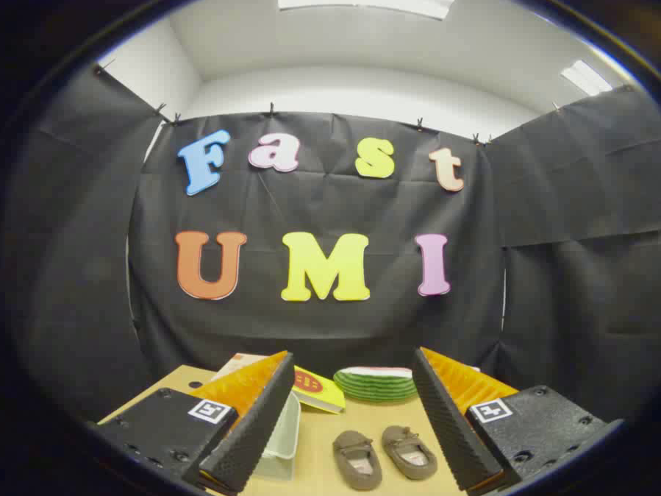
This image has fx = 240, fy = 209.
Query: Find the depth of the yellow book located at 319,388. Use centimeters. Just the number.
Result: 62.4
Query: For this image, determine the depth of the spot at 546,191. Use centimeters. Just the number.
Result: 68.1
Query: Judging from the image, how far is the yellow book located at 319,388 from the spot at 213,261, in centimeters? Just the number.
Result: 69.8
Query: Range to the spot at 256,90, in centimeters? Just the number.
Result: 111.4
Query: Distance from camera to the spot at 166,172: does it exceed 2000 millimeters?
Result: No
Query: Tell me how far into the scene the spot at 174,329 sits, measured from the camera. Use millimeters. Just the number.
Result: 824
